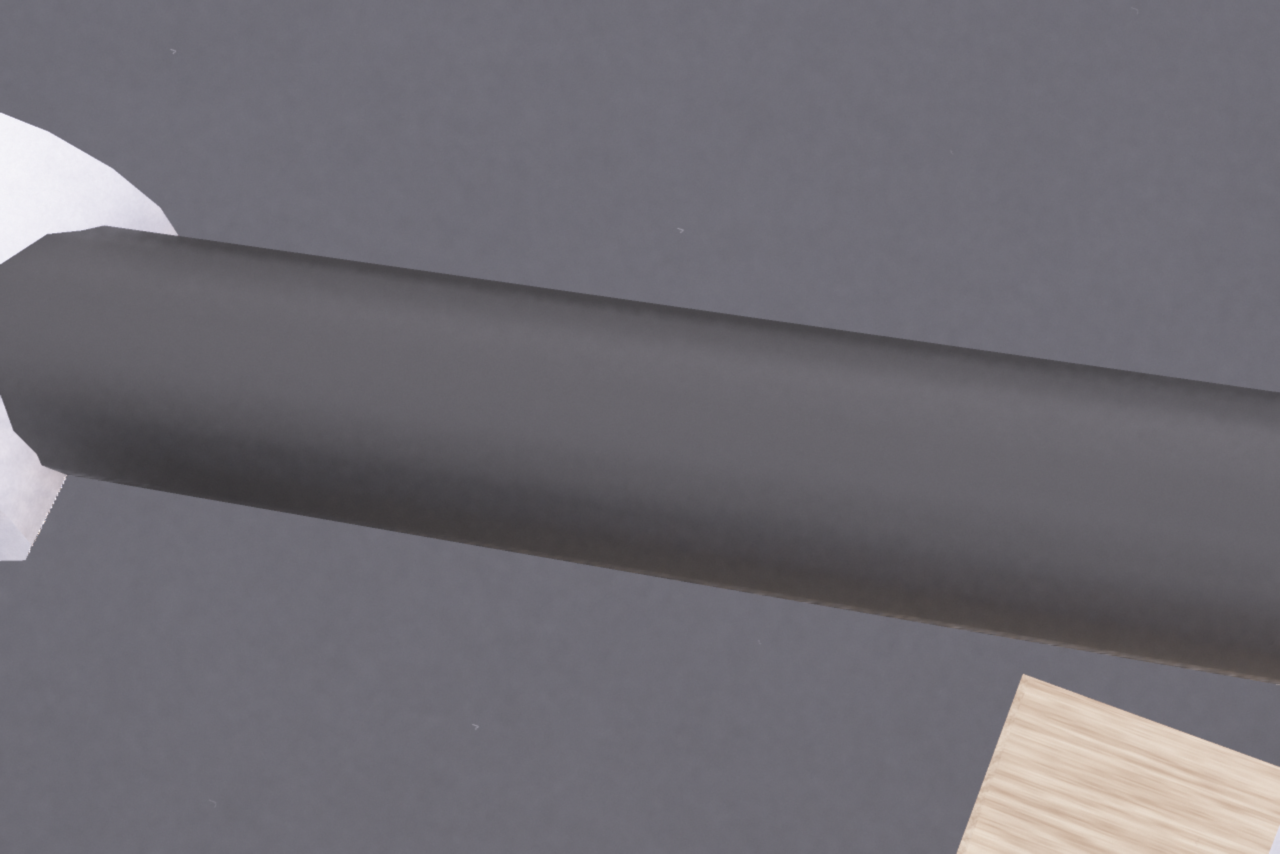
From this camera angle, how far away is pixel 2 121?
756mm

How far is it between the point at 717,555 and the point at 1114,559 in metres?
0.069

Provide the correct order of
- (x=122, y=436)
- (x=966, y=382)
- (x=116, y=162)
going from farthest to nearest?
1. (x=116, y=162)
2. (x=122, y=436)
3. (x=966, y=382)

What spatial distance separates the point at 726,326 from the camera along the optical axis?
69.8 centimetres

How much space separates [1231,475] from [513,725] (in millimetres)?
1001

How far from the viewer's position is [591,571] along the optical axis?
1.654m

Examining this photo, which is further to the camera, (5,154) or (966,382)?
(5,154)

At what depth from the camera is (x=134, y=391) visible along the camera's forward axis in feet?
2.398

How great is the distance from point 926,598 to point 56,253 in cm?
17.2

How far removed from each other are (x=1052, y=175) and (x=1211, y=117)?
0.069 meters

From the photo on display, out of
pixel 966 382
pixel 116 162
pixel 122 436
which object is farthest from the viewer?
pixel 116 162

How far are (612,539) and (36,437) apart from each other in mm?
112

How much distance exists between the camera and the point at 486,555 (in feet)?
5.435

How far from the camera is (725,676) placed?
163.9 cm

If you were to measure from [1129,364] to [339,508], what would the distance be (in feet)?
3.239

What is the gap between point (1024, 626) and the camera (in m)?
0.671

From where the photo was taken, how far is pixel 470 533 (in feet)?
2.346

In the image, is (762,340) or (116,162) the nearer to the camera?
(762,340)

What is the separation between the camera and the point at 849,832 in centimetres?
161.8

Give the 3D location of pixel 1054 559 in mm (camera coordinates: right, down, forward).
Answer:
(63, 20, 659)

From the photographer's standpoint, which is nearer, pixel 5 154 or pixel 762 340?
pixel 762 340

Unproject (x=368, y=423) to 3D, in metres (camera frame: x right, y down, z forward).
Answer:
(-0.045, -0.001, 0.711)

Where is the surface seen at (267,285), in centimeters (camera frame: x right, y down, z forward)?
(-6.3, -2.4, 72.8)
